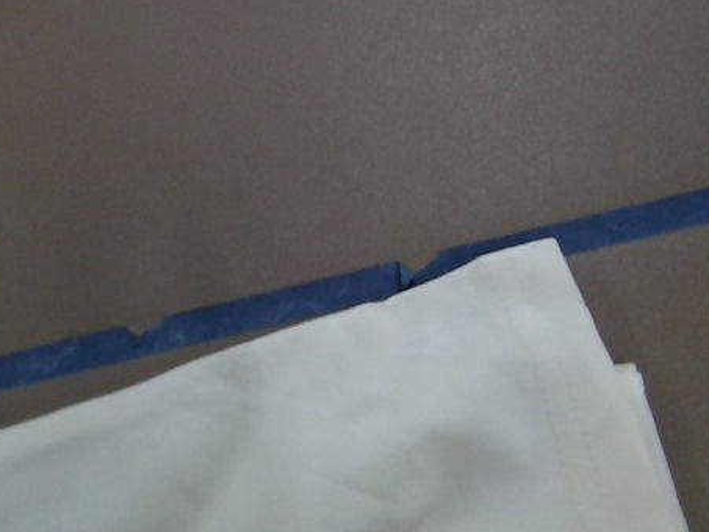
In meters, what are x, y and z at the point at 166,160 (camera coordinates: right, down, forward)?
(-0.058, -0.032, 0.219)

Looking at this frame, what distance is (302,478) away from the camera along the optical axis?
0.180 metres

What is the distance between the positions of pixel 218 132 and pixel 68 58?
0.061 metres

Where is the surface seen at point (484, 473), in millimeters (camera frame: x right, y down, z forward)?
(31, 50, 179)

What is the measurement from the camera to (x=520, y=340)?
18.9 cm

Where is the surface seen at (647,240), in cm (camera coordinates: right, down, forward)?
(8.0, -0.7, 20.1)

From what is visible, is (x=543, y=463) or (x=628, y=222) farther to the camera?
(x=628, y=222)

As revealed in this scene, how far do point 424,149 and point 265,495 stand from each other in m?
0.107

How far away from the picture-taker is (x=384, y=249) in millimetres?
204

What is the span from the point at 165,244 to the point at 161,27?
8.0 centimetres

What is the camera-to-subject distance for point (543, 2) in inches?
9.08

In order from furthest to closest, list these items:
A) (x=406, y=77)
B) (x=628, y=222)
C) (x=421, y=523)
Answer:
(x=406, y=77), (x=628, y=222), (x=421, y=523)

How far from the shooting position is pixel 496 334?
0.190m

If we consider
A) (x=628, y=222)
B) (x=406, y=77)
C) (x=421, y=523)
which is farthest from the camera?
(x=406, y=77)

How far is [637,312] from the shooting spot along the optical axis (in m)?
0.194

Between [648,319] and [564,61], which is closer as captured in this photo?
[648,319]

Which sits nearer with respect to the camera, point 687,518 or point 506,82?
point 687,518

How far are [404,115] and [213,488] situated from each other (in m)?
0.120

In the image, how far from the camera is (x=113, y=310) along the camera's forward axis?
203 mm

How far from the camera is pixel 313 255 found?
0.205 meters

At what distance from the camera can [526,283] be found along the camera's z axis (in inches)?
7.63

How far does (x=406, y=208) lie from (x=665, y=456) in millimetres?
92

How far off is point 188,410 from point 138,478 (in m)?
0.020
